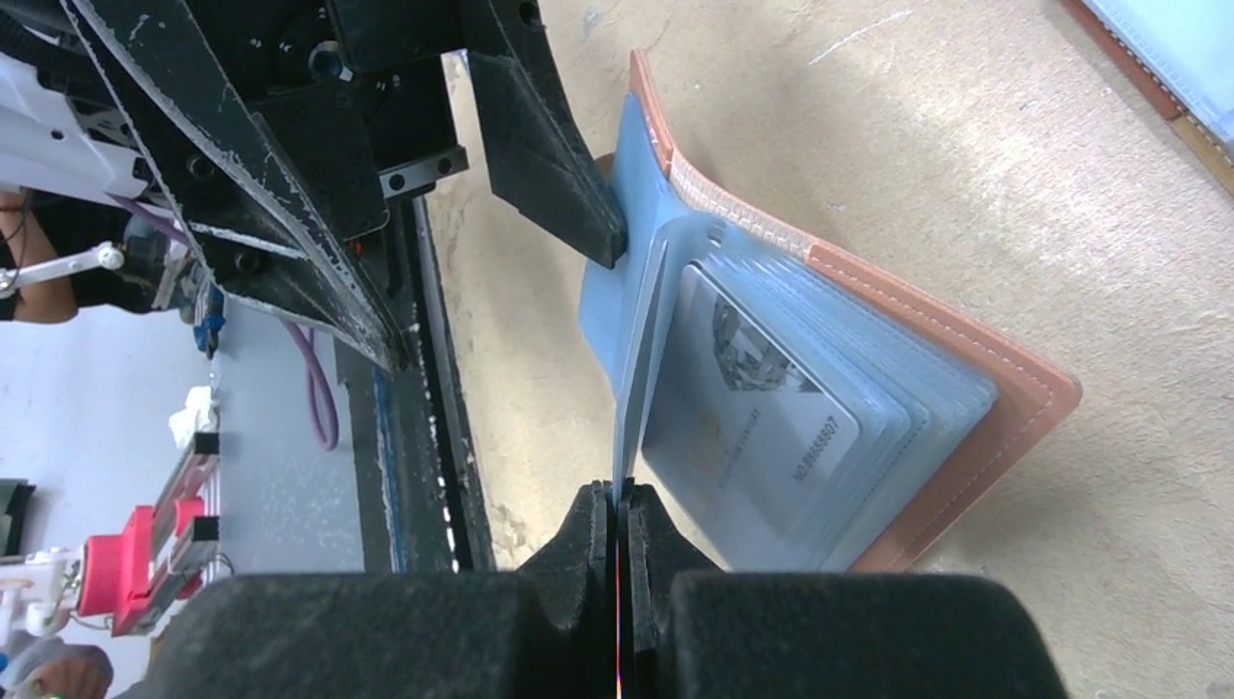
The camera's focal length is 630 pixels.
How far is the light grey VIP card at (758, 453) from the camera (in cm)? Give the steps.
Actual size ≈ 5.1 cm
Edge pixels: (663, 359), (818, 513)
Size in pixels = √((818 - 663)² + (513 - 359)²) = 218 px
Depth = focal length × actual size / size in pixels = 630 × 5.1 / 218 = 14.7 cm
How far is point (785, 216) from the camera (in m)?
0.222
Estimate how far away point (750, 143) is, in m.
0.238
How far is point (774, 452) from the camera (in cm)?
13.9
